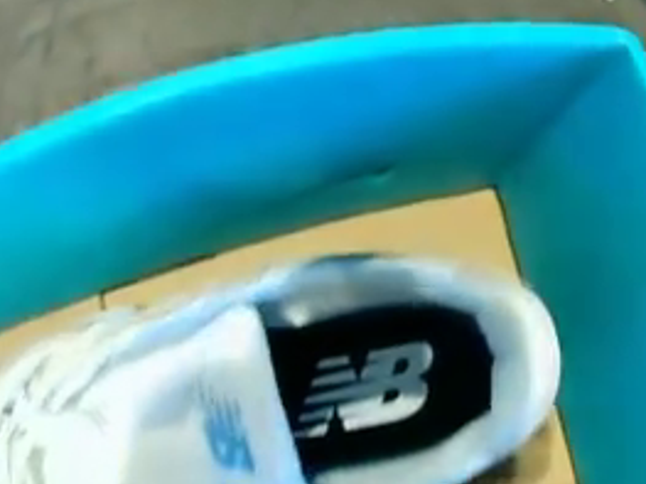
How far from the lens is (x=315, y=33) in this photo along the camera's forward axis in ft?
4.011

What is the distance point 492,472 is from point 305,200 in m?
0.156

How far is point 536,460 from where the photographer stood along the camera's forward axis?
0.736 ft

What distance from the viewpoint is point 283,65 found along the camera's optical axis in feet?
0.426

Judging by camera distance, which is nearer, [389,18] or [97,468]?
[97,468]

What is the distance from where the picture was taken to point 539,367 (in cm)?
12.1

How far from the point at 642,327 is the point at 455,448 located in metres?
0.079

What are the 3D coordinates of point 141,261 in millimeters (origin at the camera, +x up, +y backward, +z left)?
(-6, -232, 86)

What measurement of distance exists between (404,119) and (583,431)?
16.4cm

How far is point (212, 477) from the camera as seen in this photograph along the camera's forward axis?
0.134m

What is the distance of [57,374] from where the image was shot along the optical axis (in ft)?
0.472

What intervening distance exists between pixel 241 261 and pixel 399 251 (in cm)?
7.7

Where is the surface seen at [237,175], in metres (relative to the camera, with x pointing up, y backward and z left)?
(0.024, -0.183, 0.031)

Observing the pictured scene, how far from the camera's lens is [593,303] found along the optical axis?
0.184m

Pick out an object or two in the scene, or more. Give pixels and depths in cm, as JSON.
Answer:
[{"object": "shoe", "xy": [72, 428], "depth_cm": 13.7}]

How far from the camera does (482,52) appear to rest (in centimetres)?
13.6

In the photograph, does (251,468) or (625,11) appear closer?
(251,468)
